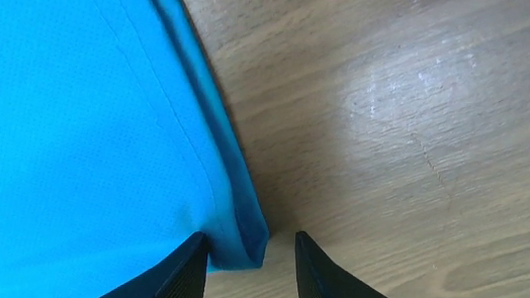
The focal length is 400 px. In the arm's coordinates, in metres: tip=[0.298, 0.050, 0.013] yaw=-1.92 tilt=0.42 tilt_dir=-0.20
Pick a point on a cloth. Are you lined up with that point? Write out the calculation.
Cloth: at (90, 150)
Going straight down, the gripper lands at: (248, 242)
Gap right in the image ≈ -0.054 m
Gap up in the image ≈ 0.036 m
Image right, in the arm's axes = (cos(yaw), sin(yaw)) = (cos(-1.92), sin(-1.92)) = (-0.342, -0.940)
Image up, in the arm's axes = (-sin(yaw), cos(yaw)) = (0.940, -0.342)
Move = gap right × image right + gap up × image up = -0.054 × (-0.342, -0.940) + 0.036 × (0.940, -0.342) = (0.052, 0.038) m
Goal = tip + move = (0.298, 0.050) + (0.052, 0.038) = (0.350, 0.088) m
Distance to move = √(0.052² + 0.038²) = 0.064 m
Lined up (within 0.02 m)? 0.064 ≥ 0.02, so no
